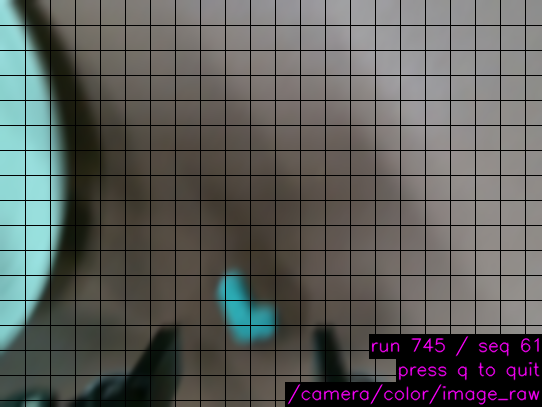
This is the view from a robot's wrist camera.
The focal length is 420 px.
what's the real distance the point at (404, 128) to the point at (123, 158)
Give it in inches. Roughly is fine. 4
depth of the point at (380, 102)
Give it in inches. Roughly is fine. 6
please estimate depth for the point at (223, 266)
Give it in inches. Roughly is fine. 6
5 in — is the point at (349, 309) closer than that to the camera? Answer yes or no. No.
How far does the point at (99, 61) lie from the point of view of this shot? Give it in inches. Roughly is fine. 6
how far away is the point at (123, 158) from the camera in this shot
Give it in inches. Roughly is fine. 6
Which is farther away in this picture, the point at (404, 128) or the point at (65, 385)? point at (65, 385)
